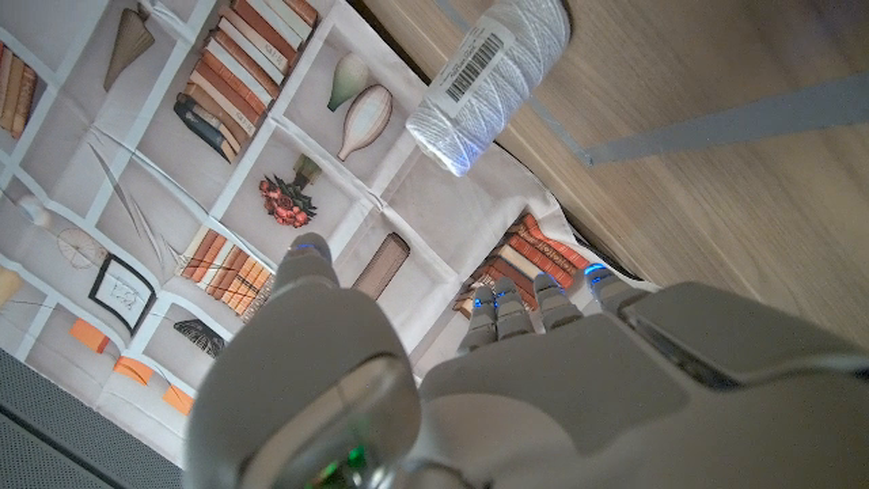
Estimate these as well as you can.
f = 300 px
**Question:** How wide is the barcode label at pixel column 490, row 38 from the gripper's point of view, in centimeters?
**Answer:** 2.1 centimeters, roughly.

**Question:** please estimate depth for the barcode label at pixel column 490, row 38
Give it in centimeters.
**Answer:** 16.4 centimeters from the camera.

